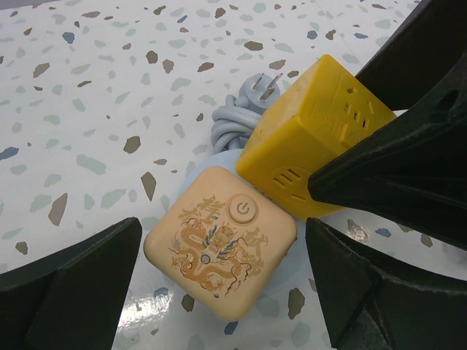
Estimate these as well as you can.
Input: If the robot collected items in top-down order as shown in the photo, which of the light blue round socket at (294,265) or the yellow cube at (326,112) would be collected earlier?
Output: the yellow cube
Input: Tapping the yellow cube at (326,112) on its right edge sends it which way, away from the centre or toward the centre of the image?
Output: toward the centre
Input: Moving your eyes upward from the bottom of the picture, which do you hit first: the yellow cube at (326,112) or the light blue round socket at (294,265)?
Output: the light blue round socket
